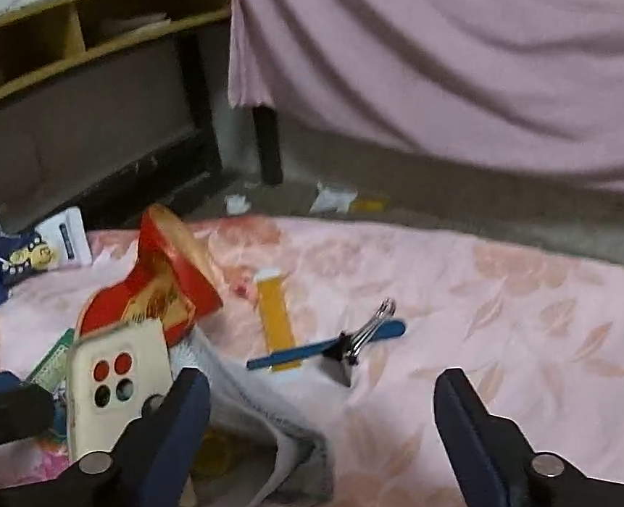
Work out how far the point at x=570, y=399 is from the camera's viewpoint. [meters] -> 0.158 meters.
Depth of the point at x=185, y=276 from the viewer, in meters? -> 0.160 meters.
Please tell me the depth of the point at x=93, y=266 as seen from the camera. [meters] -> 0.292 meters.
